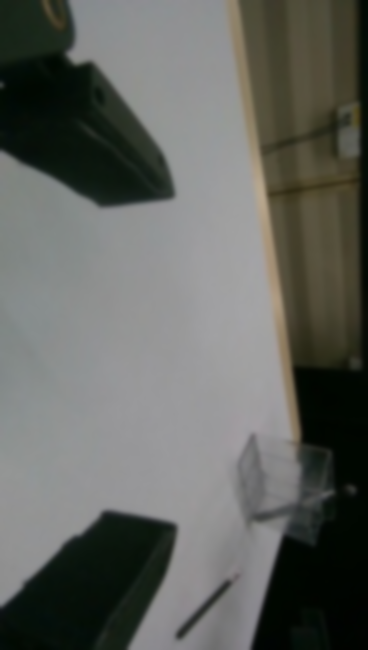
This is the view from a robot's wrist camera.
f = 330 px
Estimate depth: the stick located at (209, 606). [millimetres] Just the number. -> 367
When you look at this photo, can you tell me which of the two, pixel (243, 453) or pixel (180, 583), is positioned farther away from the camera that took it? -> pixel (243, 453)
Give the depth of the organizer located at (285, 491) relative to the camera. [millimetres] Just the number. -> 395
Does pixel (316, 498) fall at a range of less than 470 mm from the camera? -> Yep.
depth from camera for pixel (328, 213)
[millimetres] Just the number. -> 1426
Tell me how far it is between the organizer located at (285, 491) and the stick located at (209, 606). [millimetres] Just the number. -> 151
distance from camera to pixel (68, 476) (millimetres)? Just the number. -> 208
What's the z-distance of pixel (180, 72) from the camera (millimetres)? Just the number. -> 277
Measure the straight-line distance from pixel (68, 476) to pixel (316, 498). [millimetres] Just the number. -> 296
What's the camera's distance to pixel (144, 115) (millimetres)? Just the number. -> 245
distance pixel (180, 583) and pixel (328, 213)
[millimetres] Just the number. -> 1466
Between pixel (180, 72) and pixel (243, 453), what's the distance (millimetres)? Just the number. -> 415
